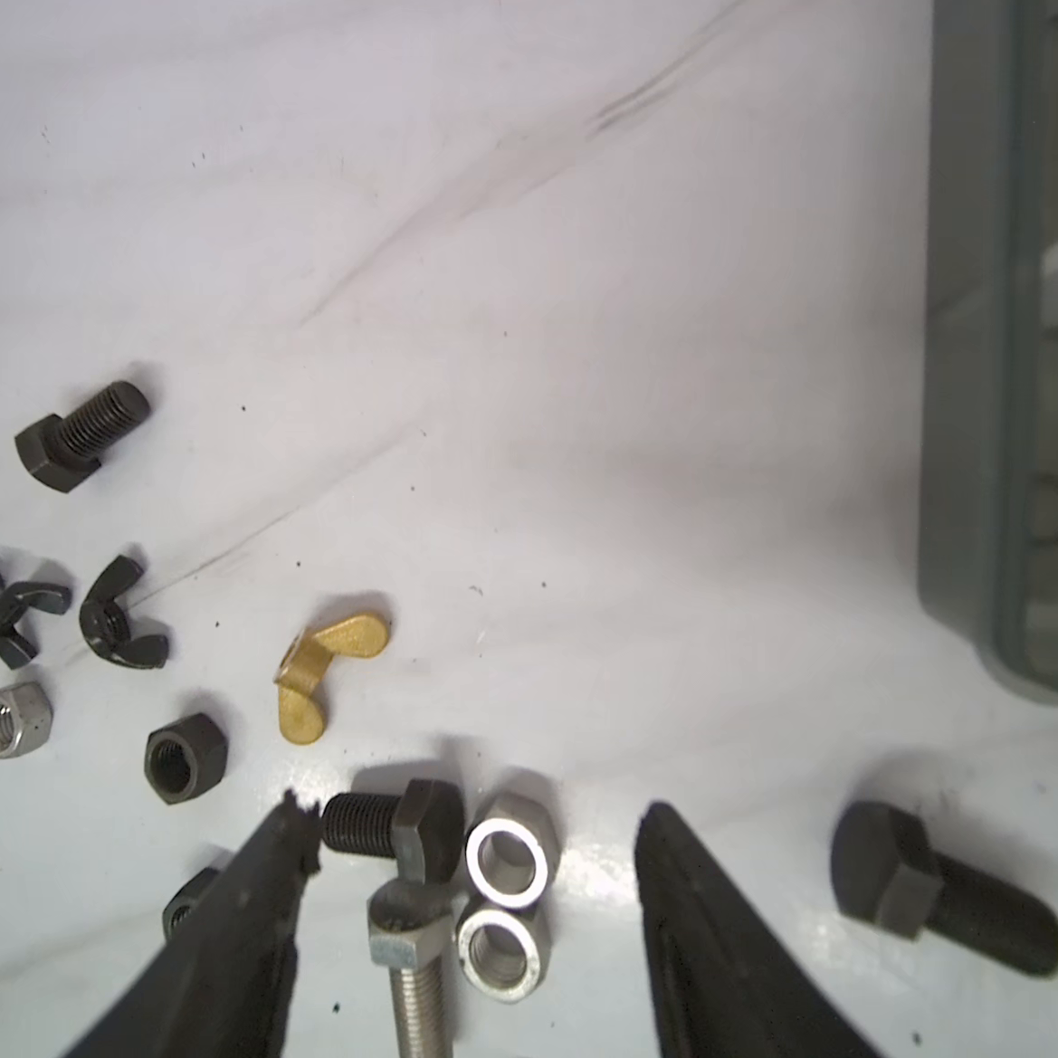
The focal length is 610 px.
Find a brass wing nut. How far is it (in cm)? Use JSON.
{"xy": [358, 638], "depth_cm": 18.6}
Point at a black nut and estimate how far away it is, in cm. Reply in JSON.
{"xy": [190, 748], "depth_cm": 19.7}
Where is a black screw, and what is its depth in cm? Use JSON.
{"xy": [901, 887], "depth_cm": 12.7}
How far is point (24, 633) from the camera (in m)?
0.24
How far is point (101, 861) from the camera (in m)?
0.23
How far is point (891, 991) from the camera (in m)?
0.15
